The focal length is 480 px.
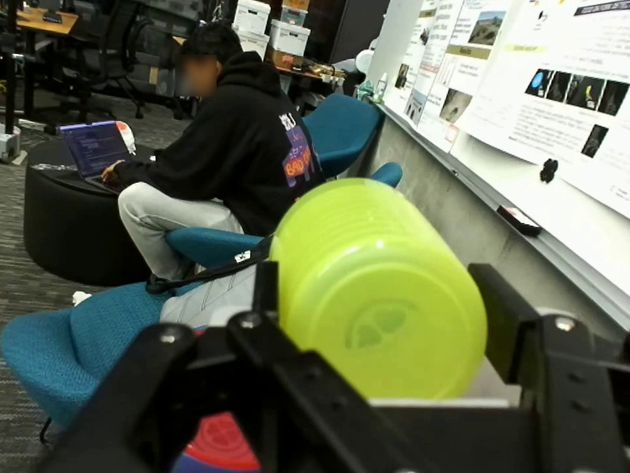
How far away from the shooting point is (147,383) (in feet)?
0.307

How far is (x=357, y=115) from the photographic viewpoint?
285.4 cm

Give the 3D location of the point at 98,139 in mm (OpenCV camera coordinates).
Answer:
(-837, -375, 1821)

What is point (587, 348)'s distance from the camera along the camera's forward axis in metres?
0.114

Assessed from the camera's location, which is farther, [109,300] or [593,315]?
[109,300]

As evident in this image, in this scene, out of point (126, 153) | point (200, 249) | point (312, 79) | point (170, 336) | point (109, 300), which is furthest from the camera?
point (312, 79)

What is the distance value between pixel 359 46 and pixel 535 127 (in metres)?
4.074

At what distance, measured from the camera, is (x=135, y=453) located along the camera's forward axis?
0.257 feet

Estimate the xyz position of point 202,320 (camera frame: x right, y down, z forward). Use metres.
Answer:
(-0.245, 0.183, 1.034)

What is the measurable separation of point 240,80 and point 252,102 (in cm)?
10.8

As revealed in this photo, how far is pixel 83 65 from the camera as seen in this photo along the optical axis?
351.9cm

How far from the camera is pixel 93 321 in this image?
104.7 centimetres

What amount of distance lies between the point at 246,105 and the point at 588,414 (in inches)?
54.66

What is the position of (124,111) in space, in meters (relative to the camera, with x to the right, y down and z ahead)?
(-1.736, -1.139, 4.293)

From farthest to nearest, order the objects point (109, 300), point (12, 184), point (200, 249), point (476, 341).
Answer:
point (12, 184), point (200, 249), point (109, 300), point (476, 341)

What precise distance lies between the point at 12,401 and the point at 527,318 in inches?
60.53

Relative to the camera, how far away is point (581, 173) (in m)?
1.067

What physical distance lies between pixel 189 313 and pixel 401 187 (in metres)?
1.436

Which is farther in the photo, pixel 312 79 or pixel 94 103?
pixel 312 79

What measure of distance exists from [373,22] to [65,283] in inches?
163.29

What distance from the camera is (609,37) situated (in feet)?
3.554

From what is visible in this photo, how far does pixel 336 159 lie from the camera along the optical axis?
2.692 m

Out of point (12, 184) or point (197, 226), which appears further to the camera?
point (12, 184)
